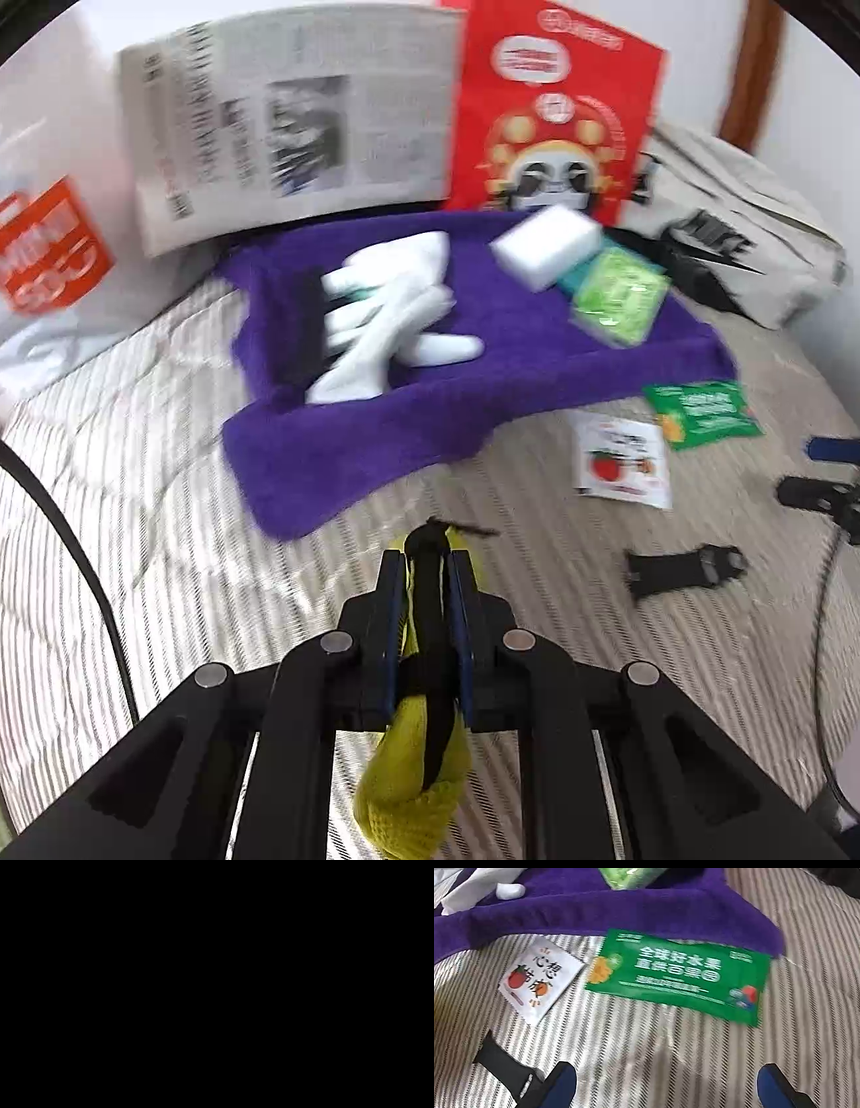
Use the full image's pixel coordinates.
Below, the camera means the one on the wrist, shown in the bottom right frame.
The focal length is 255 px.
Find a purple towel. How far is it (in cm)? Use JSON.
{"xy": [580, 909], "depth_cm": 18.1}
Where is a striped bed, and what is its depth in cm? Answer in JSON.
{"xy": [848, 1025], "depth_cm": 15.2}
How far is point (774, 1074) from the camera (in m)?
0.096
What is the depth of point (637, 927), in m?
0.190
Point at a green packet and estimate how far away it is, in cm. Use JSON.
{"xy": [678, 975], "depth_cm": 17.3}
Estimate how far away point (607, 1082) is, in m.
0.150
